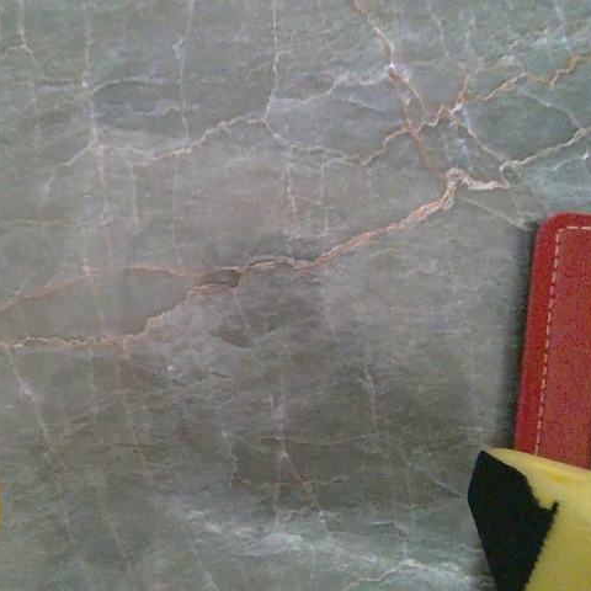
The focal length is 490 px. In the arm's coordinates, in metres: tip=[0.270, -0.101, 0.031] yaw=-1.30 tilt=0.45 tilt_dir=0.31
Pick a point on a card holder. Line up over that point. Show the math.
Card holder: pixel (566, 345)
Where the gripper would land: (234, 440)
Error right in the image ≈ 0.074 m
Error up in the image ≈ 0.023 m
Image right, in the arm's axes = (cos(yaw), sin(yaw)) = (cos(-1.30), sin(-1.30)) = (0.267, -0.964)
Image up, in the arm's axes = (-sin(yaw), cos(yaw)) = (0.964, 0.267)
Move = error right * image right + error up * image up = 0.074 * (0.267, -0.964) + 0.023 * (0.964, 0.267) = (0.042, -0.065) m
New position = tip + move = (0.270, -0.101) + (0.042, -0.065) = (0.312, -0.166) m
Distance to move = sqrt(0.042^2 + (-0.065)^2) = 0.077 m
Lined up to begin with (within 0.02 m)? 0.077 >= 0.02, so no
